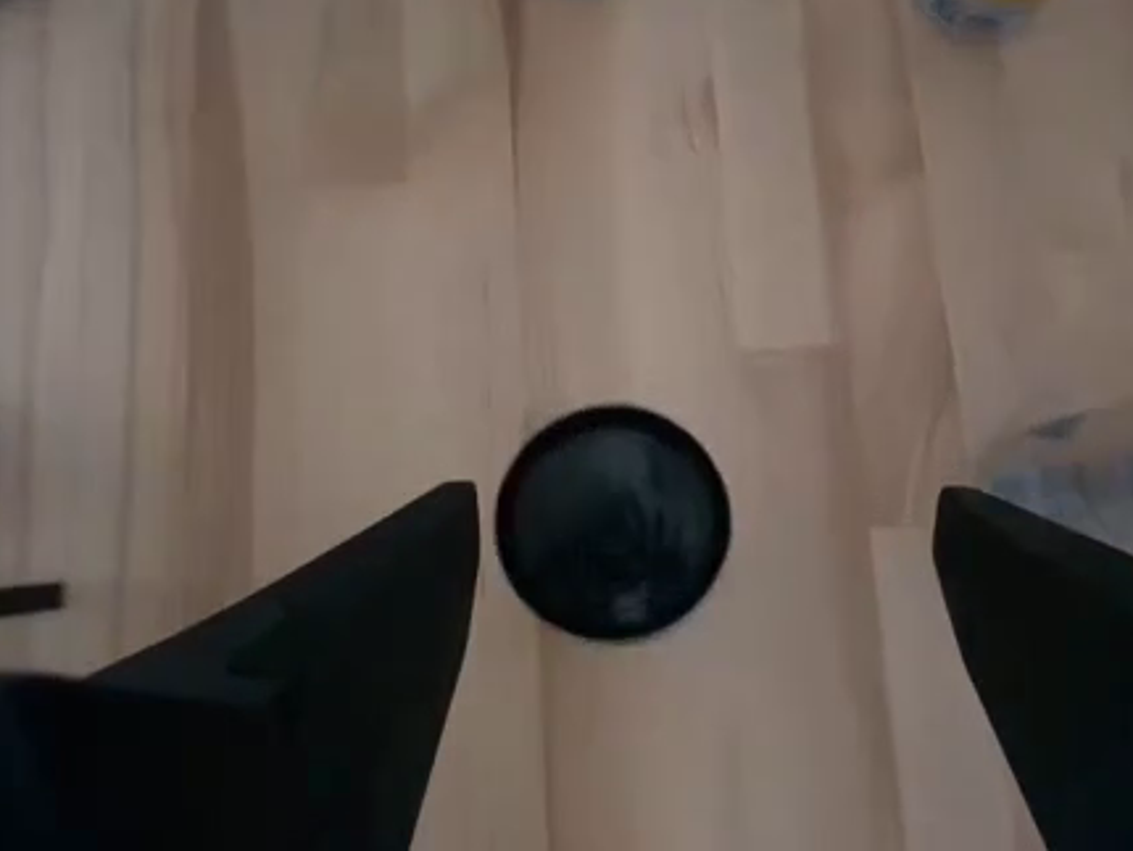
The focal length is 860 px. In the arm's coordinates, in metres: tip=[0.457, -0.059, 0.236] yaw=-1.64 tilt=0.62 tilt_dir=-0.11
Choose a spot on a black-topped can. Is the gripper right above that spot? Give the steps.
Black-topped can: pixel (612, 522)
Where the gripper would land: (684, 573)
Error right in the image ~ -0.017 m
Error up in the image ~ 0.011 m
Image right, in the arm's axes = (cos(yaw), sin(yaw)) = (cos(-1.64), sin(-1.64)) = (-0.069, -0.998)
Image up, in the arm's axes = (-sin(yaw), cos(yaw)) = (0.998, -0.069)
Move = error right * image right + error up * image up = -0.017 * (-0.069, -0.998) + 0.011 * (0.998, -0.069) = (0.012, 0.016) m
Goal = tip + move = (0.457, -0.059) + (0.012, 0.016) = (0.469, -0.043) m
Distance to move = sqrt(0.012**2 + 0.016**2) = 0.02000 m
Lined up (within 0.02 m)? 0.02000 >= 0.02, so no
